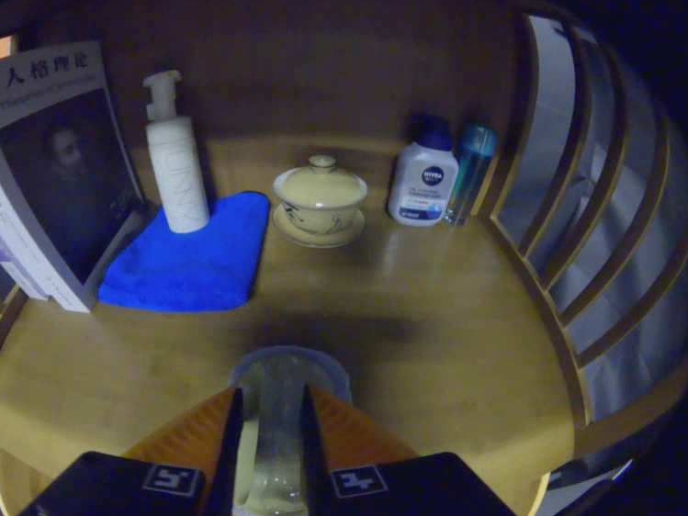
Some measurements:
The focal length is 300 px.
Question: Please determine whether the slim blue bottle near (x=469, y=173) is closer to the camera than the dark cap near (x=434, y=133).
(a) Yes
(b) No
Answer: b

Question: Which has more distance from the camera: the wooden countertop near (x=419, y=353) or the saucer near (x=320, y=241)?
(a) the saucer
(b) the wooden countertop
Answer: a

Question: Camera-to-folded blue cloth near (x=189, y=261) range?
(a) 22.3 centimeters
(b) 44.4 centimeters
Answer: a

Question: what is distance of the white pump bottle near (x=175, y=164) to the camera
(a) 21.9 centimeters
(b) 41.2 centimeters
Answer: a

Question: Let me know whether the point at (x=219, y=229) is farther from the camera than 10 centimeters.
(a) No
(b) Yes
Answer: b

